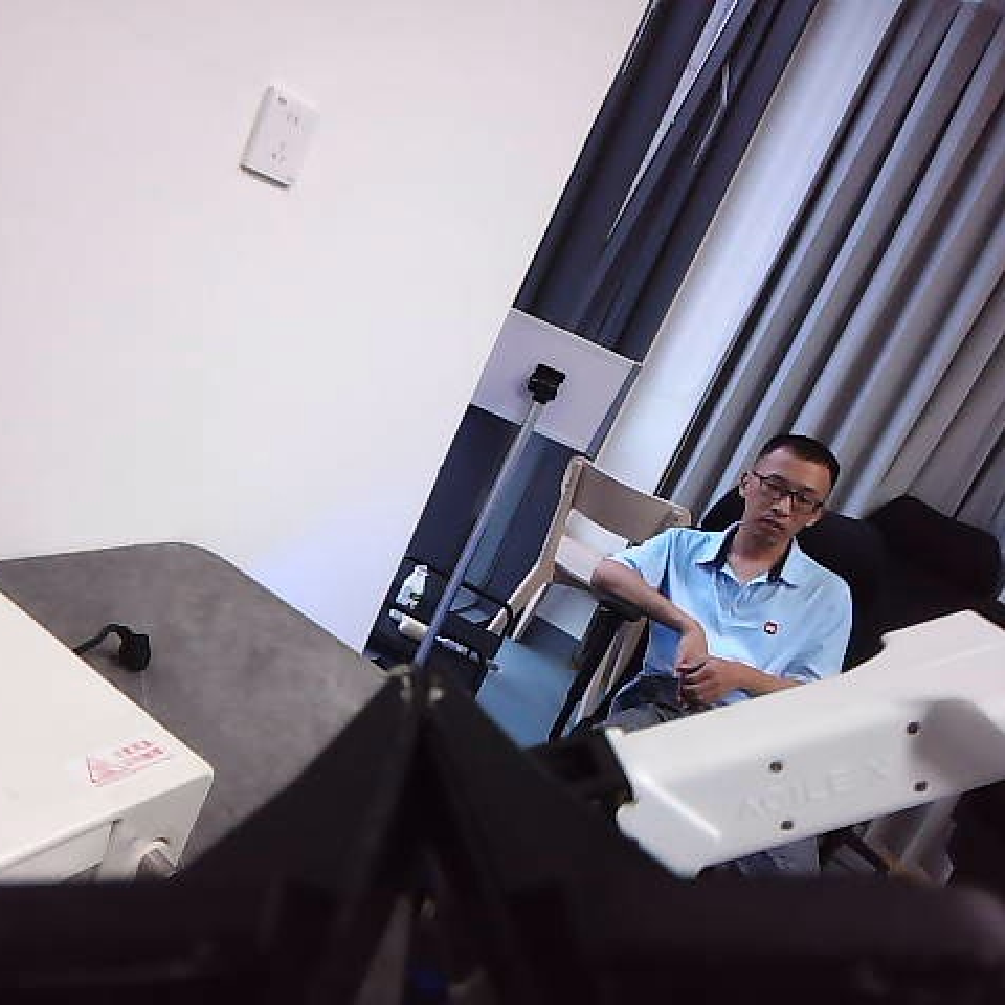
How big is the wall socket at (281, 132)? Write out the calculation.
Real size ≈ 8.7 cm
Endpoints: (266, 177), (293, 98)
Apparent size = sqrt((293 - 266)^2 + (177 - 98)^2) = 83 px
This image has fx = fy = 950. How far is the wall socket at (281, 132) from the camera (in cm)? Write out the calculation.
Depth = focal length * real size / apparent size = 950 * 8.7 / 83 = 99.6 cm
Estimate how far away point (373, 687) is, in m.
1.07
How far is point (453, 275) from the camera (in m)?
1.51
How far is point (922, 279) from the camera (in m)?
3.19
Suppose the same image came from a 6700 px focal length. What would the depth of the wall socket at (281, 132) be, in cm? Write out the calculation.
Depth = focal length * real size / apparent size = 6700 * 8.7 / 83 = 702.3 cm
